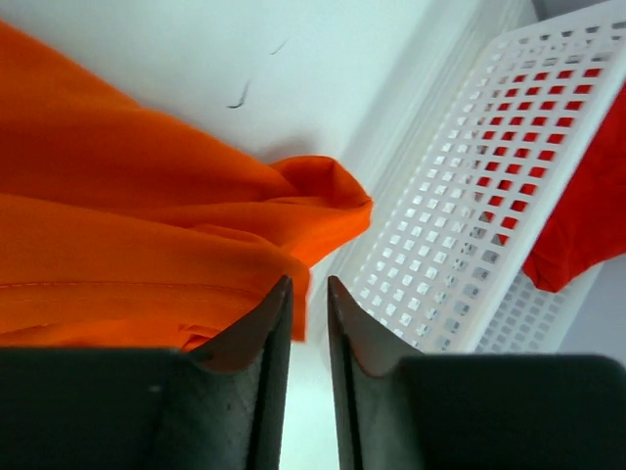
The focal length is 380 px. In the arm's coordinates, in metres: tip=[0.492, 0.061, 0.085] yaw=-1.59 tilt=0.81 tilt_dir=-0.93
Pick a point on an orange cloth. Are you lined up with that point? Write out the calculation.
Orange cloth: pixel (147, 245)
Spot straight below the gripper: (286, 267)
Offset right in the picture ≈ -0.047 m
Offset up in the picture ≈ 0.017 m
Picture right, in the arm's axes = (cos(yaw), sin(yaw)) = (cos(-1.59), sin(-1.59)) = (-0.019, -1.000)
Picture up, in the arm's axes = (-sin(yaw), cos(yaw)) = (1.000, -0.019)
Move = offset right × picture right + offset up × picture up = -0.047 × (-0.019, -1.000) + 0.017 × (1.000, -0.019) = (0.018, 0.047) m
Goal = tip + move = (0.492, 0.061) + (0.018, 0.047) = (0.510, 0.108) m
Length of the move = √(0.018² + 0.047²) = 0.050 m
Lined up (within 0.02 m)? 0.050 ≥ 0.02, so no
